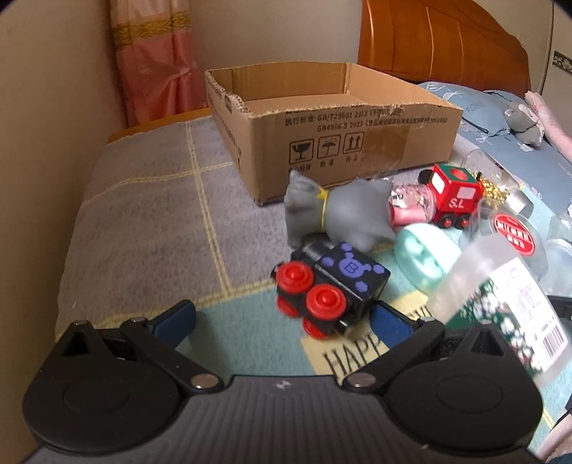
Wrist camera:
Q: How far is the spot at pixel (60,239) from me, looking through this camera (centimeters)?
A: 24.9 cm.
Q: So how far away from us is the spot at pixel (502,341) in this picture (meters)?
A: 0.066 m.
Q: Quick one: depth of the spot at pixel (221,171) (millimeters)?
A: 250 mm.
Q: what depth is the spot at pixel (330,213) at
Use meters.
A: 0.159 m.
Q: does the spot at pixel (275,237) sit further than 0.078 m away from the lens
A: Yes.
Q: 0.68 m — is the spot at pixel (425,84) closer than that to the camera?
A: No.
